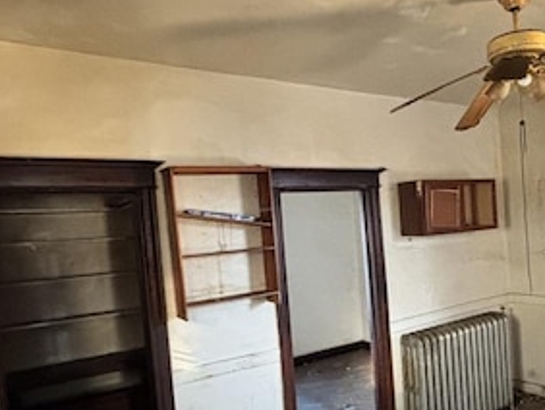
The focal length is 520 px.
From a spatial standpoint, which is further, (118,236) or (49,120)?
(118,236)

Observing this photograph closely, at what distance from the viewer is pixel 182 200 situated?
3.10m

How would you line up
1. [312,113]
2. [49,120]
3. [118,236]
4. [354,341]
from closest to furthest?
[49,120] → [312,113] → [118,236] → [354,341]

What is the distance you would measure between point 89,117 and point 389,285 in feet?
7.03

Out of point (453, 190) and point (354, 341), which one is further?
point (354, 341)

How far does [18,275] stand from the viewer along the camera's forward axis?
3.99 metres

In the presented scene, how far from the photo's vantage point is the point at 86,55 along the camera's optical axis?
119 inches

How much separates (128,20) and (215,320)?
1.61m

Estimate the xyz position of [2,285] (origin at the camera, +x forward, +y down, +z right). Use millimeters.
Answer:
(3954, 557, -1691)

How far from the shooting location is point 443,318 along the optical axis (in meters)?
3.90

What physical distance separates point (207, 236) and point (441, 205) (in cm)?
171

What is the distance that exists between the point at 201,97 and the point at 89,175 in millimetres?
759

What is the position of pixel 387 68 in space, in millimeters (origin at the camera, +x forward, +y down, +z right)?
(3164, -824, 726)

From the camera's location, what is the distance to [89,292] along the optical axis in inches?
163

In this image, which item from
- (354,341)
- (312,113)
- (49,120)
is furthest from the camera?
(354,341)

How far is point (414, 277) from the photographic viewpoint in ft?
12.5

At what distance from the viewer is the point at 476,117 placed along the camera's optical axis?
232 centimetres

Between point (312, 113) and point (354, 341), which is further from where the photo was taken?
point (354, 341)

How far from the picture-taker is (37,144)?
2.88 m

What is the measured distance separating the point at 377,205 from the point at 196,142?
4.30 feet

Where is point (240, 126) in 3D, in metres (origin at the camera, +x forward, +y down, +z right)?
(3.32, -0.46, -0.14)

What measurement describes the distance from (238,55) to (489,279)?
2.75 meters

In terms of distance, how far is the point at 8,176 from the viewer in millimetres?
2794
